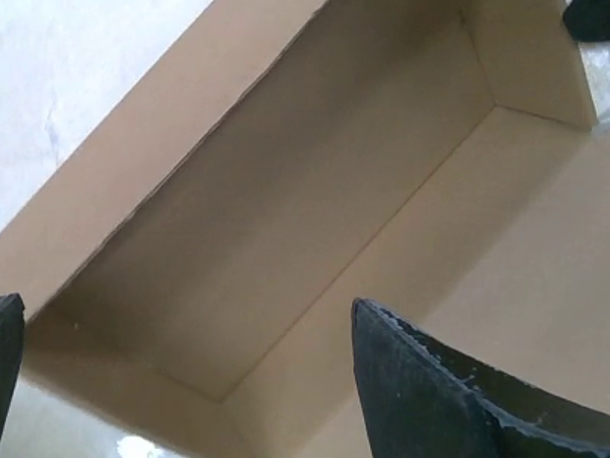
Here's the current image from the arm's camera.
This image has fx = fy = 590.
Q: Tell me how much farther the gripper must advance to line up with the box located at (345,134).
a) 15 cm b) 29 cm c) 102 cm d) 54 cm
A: a)
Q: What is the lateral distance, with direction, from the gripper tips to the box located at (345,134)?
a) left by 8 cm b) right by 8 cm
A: b)
